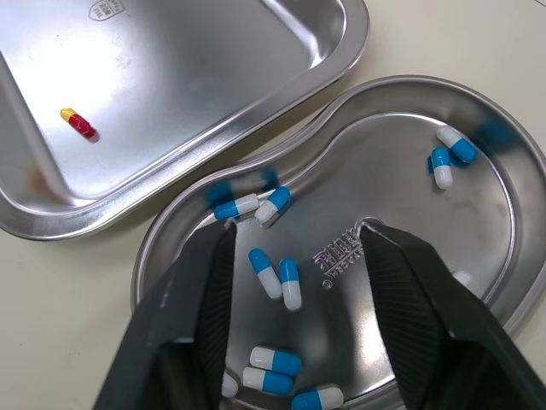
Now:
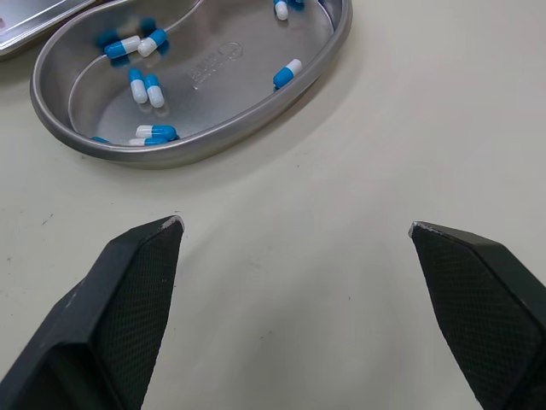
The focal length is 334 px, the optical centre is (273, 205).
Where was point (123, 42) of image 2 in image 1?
[237, 202]
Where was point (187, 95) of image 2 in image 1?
[314, 296]
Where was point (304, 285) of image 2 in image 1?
out of view
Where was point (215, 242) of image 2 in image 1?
out of view
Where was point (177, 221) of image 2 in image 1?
on the gripper
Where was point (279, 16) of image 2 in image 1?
[440, 185]
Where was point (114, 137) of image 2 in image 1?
hidden
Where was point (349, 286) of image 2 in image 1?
out of view
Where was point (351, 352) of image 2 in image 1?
out of view
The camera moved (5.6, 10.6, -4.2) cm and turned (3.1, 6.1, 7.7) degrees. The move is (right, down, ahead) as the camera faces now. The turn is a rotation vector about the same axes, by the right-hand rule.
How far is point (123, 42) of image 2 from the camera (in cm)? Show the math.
Same point in image 1: (237, 202)
Lens distortion: small
Without the rotation = (237, 202) rotated by (-3.1, -6.1, -7.7) degrees = (202, 228)
Parallax in y = 228 − 42 = 186 px
Pixels from centre = 228 − 205 = 23 px
Depth = (focal length × move down − pixels from centre × move ahead) ÷ parallax = (334 × 10.6 − 23 × (-4.2)) ÷ 186 = (3540.4 − (-96.6)) ÷ 186 = 3637 ÷ 186 = 19.6 cm
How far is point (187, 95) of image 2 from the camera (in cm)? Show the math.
Same point in image 1: (314, 296)
Lens distortion: small
Without the rotation = (314, 296) rotated by (-3.1, -6.1, -7.7) degrees = (292, 311)
Parallax in y = 311 − 95 = 216 px
Pixels from centre = 311 − 205 = 106 px
Depth = (focal length × move down − pixels from centre × move ahead) ÷ parallax = (334 × 10.6 − 106 × (-4.2)) ÷ 216 = (3540.4 − (-445.2)) ÷ 216 = 3985.6 ÷ 216 = 18.5 cm
